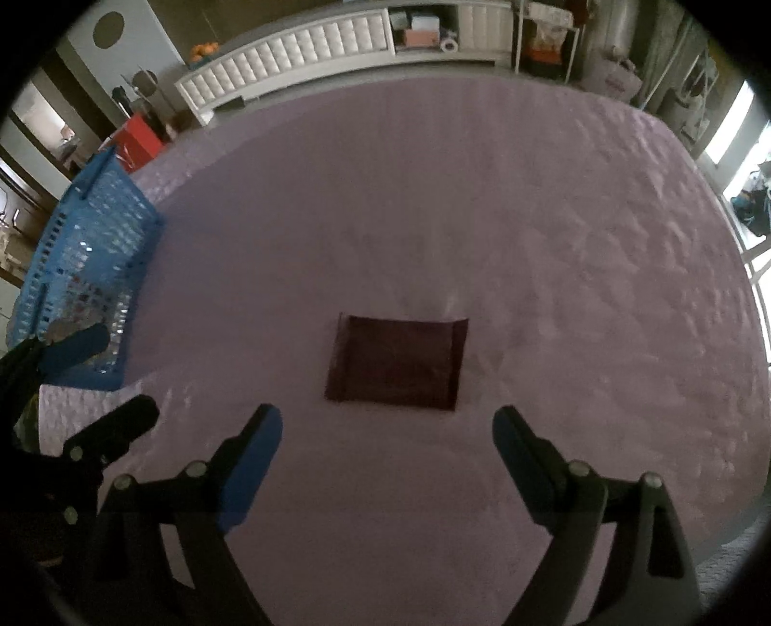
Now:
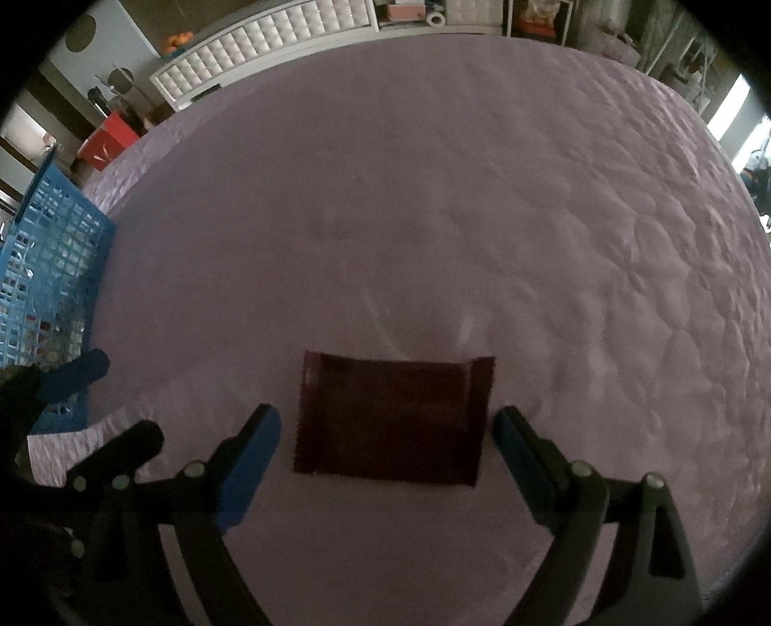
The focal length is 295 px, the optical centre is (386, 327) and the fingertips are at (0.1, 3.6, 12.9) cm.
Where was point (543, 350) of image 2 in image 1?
[505, 320]
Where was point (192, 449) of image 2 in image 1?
[225, 407]
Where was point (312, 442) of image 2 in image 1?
[339, 377]
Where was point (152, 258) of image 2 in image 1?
[200, 247]
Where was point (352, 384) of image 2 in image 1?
[369, 337]
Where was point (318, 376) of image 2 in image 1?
[344, 334]
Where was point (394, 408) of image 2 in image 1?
[398, 352]
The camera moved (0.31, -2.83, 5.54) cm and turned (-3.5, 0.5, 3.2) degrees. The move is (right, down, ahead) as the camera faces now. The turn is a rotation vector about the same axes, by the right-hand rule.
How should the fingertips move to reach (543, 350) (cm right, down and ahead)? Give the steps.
Match in image 1: (505, 320)
Lens distortion: noticeable, but triangulation still works here
With the camera's turn undone = (505, 320) rotated by (3.5, -0.5, -3.2) degrees = (501, 295)
Parallax in y = 295 - 350 = -55 px
Pixels from centre = 295 - 327 = -32 px
Depth = (focal length · move down - pixels from centre · move ahead) / parallax = (295 · (-2.83) - (-32) · 5.54) / (-55) = (-834.85 - (-177.28)) / (-55) = -657.57 / (-55) = 12.0 cm
Right of the camera ≈ 7.1 cm
Down from the camera ≈ 1.0 cm
From the fingertips = (right, down, depth) - fingertips = (7.1, 1.0, 12.0) - (0.1, 3.6, 12.9) = (7.0, -2.6, -0.9) cm
Is that point where the fingertips would close? no
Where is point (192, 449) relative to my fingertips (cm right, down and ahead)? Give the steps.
Match in image 1: (225, 407)
Lens distortion: too large to triangulate
Depth by eye ≈ 12.4 cm
Right of the camera ≈ -10.5 cm
Down from the camera ≈ 6.6 cm
From the fingertips = (right, down, depth) - fingertips = (-10.5, 6.6, 12.4) - (0.1, 3.6, 12.9) = (-10.6, 3.0, -0.5) cm
Is that point where the fingertips would close? no
